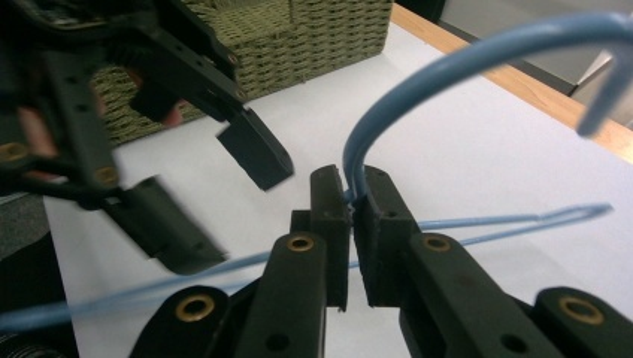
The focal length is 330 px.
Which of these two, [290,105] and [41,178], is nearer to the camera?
[41,178]

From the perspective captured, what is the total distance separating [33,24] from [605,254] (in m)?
0.389

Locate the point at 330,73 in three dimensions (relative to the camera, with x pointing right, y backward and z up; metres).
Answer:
(0.019, -0.411, 0.133)

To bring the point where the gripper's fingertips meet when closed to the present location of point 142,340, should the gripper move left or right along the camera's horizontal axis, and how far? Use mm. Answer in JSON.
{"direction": "left", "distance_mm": 36}

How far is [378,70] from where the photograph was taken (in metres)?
0.422

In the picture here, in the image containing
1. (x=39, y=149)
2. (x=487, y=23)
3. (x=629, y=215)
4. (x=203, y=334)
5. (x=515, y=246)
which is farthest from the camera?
(x=487, y=23)

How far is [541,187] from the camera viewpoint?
1.025 ft

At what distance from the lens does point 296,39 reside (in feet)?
1.160

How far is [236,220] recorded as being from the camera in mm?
272

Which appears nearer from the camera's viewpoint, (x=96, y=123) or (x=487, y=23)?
(x=96, y=123)

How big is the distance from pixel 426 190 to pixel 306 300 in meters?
0.268

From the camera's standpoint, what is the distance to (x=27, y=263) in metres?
0.324

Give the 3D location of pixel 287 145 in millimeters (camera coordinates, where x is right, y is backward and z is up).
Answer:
(-29, -330, 34)

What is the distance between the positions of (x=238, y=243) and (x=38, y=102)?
173 millimetres

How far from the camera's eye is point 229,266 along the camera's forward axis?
0.246 meters

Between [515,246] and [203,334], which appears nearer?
[203,334]

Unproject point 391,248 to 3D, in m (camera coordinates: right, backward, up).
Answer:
(0.019, -0.080, -0.017)

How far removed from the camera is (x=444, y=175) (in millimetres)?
315

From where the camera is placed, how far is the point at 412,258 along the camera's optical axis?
0.071 metres

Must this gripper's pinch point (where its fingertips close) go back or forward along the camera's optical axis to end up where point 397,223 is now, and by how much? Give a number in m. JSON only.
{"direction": "back", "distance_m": 0.034}

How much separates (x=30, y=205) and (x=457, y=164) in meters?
1.340

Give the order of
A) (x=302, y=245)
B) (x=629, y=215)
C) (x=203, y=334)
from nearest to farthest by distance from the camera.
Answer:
(x=203, y=334), (x=302, y=245), (x=629, y=215)

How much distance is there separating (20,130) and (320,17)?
0.318 m

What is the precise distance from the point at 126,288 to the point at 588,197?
1.343ft

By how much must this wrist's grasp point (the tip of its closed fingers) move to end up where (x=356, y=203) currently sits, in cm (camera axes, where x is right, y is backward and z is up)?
(0.3, 1.8, -0.1)

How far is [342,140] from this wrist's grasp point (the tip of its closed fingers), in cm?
23.1

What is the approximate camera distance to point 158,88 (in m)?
0.164
